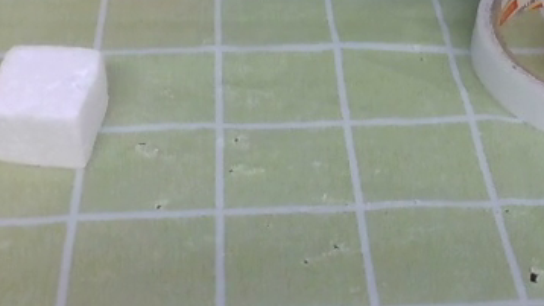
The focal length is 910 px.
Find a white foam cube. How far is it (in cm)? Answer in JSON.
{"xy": [44, 102], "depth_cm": 32.8}
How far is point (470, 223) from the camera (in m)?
0.334
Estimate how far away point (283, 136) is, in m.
0.361
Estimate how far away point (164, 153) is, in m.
0.349
